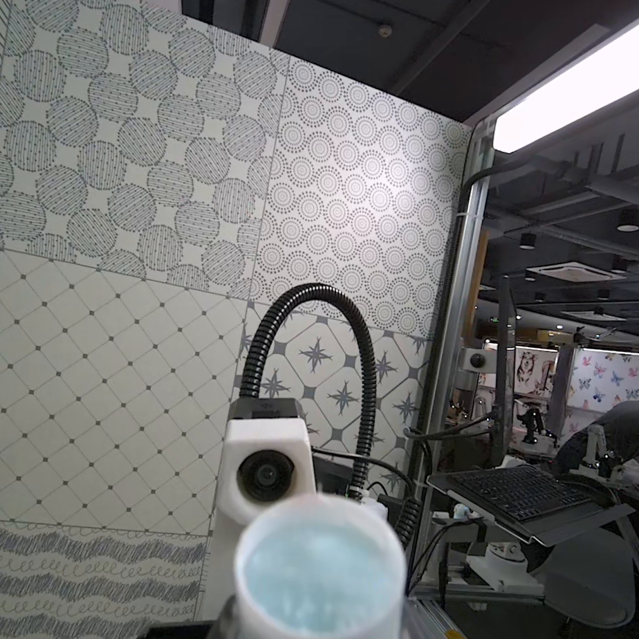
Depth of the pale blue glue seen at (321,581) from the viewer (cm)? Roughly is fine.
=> 6 cm
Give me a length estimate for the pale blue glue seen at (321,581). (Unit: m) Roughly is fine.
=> 0.02 m
